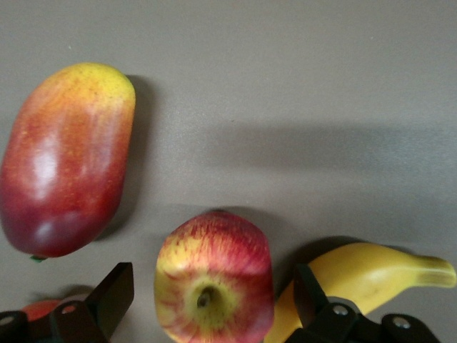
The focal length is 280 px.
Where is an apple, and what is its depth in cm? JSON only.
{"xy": [213, 281], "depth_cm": 13.2}
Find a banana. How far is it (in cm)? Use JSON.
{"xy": [364, 273], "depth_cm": 15.8}
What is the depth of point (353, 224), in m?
0.186
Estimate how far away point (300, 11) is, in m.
0.174
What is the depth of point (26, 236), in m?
0.151
